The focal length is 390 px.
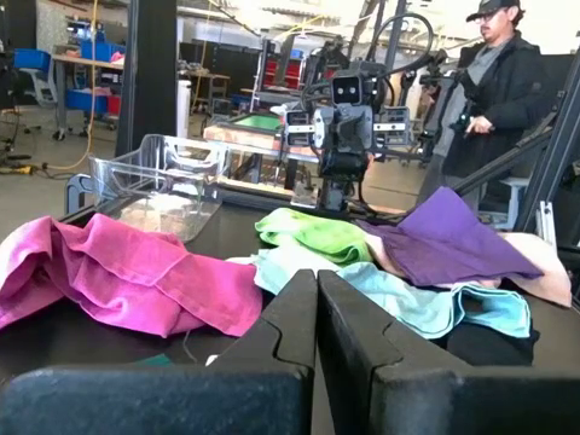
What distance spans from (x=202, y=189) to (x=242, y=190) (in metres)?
0.205

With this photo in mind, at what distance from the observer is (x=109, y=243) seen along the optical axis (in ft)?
1.336

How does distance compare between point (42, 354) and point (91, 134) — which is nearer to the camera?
point (42, 354)

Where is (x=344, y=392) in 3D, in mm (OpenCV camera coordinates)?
(11, 34, 76)

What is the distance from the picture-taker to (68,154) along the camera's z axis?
13.645 feet

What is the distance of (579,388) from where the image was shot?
3.6 centimetres

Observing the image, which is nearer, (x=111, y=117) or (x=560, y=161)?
(x=560, y=161)

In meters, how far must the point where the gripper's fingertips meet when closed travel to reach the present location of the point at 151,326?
0.291

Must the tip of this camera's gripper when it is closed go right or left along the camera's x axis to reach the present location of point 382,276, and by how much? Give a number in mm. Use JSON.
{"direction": "right", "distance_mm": 110}

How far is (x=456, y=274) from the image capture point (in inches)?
21.88

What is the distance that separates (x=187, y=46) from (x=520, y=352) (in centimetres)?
449.9

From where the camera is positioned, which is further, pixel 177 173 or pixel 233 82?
pixel 233 82

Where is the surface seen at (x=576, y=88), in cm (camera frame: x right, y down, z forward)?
(46.9, -21.1, 64.4)

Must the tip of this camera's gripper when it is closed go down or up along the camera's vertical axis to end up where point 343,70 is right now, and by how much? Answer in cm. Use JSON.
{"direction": "up", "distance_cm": 24.4}

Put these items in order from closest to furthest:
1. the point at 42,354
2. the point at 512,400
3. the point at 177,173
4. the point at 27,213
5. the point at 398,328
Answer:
the point at 512,400, the point at 398,328, the point at 42,354, the point at 177,173, the point at 27,213

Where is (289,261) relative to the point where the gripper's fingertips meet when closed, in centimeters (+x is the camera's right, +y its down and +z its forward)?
(-0.9, 3.5, 37.6)

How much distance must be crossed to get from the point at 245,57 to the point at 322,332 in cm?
439.3

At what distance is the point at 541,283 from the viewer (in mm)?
588

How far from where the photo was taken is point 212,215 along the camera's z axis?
2.258ft

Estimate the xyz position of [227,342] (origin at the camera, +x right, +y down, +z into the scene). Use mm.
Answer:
(-60, 120, 373)

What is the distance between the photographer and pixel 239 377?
3.4 centimetres

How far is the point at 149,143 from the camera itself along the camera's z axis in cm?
70.5

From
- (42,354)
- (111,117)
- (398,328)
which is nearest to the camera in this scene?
(398,328)

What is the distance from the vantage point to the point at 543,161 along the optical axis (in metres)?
0.697

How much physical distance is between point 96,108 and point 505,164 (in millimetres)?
4981

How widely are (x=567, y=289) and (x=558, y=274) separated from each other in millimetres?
27

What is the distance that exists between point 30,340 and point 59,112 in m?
5.045
